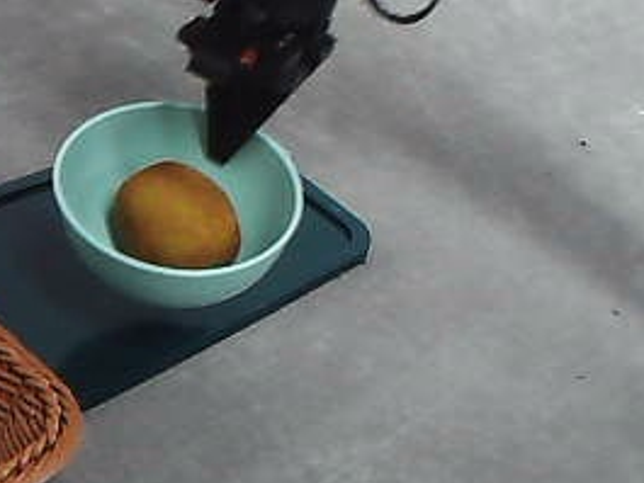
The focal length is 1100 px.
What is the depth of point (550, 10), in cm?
101.8
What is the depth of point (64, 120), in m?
0.71
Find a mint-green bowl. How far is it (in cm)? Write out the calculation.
Pixel: (122, 139)
Edges: (59, 205), (302, 205)
Apparent size = 302 − 59 = 243 px
Real size ≈ 12.4 cm
Distance from the camera = focal length × real size ÷ apparent size = 1100 × 12.4 ÷ 243 = 56.1 cm
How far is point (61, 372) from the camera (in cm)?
55.3
